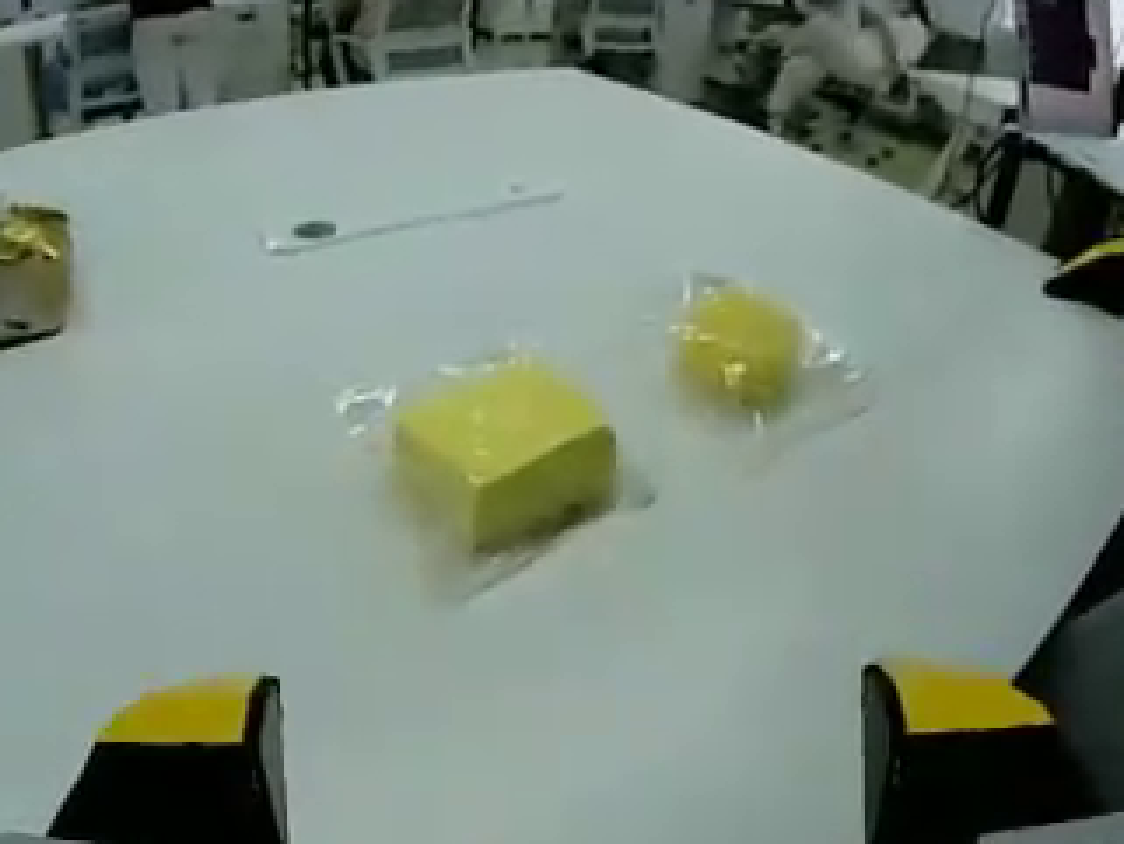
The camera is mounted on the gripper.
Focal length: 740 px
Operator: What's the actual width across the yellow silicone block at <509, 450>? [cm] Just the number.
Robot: 10.1
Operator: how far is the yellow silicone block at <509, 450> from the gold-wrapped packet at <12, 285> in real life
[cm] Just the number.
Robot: 39.3
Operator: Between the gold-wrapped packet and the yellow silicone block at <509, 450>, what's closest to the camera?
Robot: yellow silicone block
